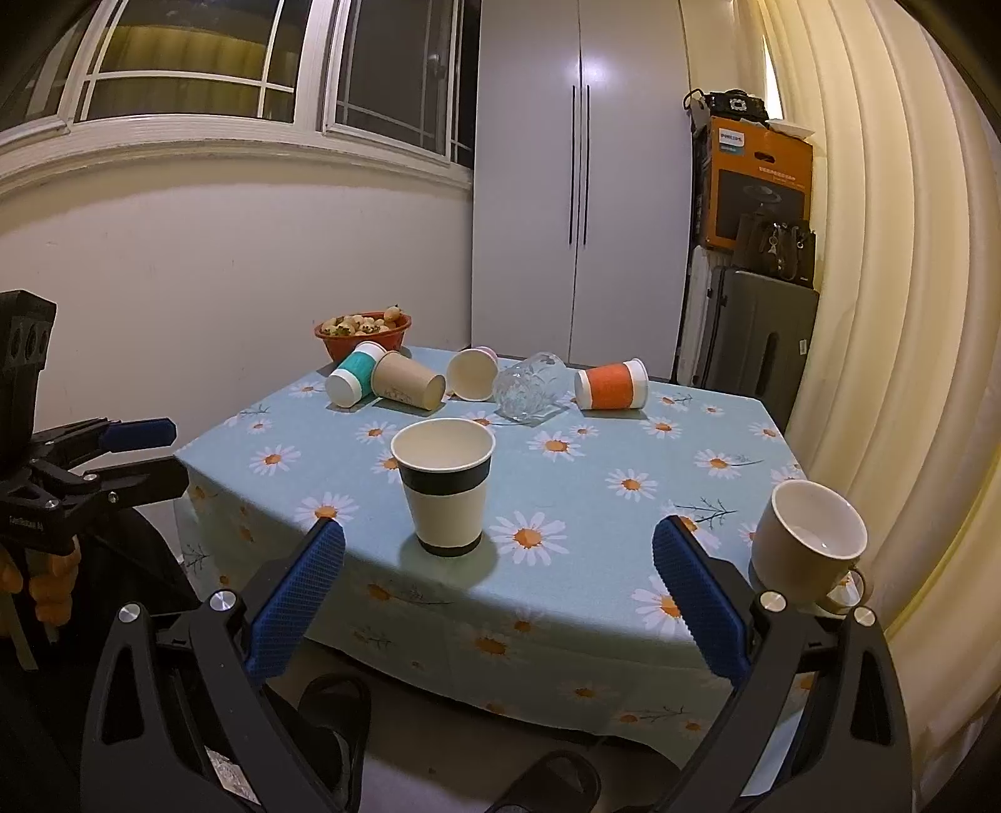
Coming at the beige mug located at [790, 537] from the side opposite the brown cup located at [401, 379]: is that the right or left in the camera image?
=> right
Once the image is turned upside down by a half-turn rotation, is the brown cup located at [401, 379] on the left or right of the orange cup located at [620, 385]?
=> right
Would a student be correct in claiming the camera is closer to the brown cup located at [401, 379] than to the beige mug located at [790, 537]?
=> no
Suppose someone mistakenly exchanged the positions of the orange cup located at [620, 385] and the beige mug located at [790, 537]. Would the beige mug located at [790, 537] end up on the right or left of the orange cup located at [620, 385] from this camera's view?
=> left
Would `dist(the brown cup located at [401, 379]) > dist(the beige mug located at [790, 537])` evaluate to true, with dist measured from the camera?
=> yes
